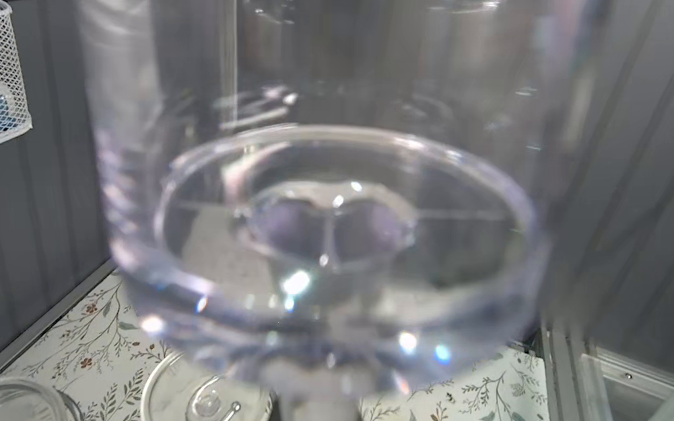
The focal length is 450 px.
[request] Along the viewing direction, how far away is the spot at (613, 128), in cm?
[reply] It's roughly 64.1 cm from the lens.
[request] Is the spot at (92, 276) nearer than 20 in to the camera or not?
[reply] no
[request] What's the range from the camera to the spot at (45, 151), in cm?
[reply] Somewhere near 59.4 cm.
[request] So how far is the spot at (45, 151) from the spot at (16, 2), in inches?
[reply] approx 7.5 in
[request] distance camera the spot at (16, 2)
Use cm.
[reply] Estimated at 47.7 cm.
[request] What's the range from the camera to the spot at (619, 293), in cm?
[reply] 76.4 cm from the camera.
